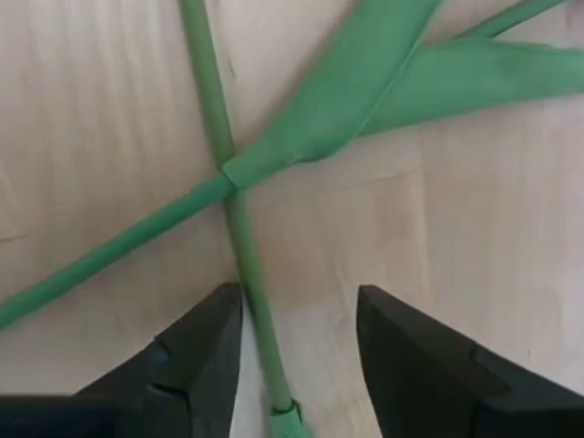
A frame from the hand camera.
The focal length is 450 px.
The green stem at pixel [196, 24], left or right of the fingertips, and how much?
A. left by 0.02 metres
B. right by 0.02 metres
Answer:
A
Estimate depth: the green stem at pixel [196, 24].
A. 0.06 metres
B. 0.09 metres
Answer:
B
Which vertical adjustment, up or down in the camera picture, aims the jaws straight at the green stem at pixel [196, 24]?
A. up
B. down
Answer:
A
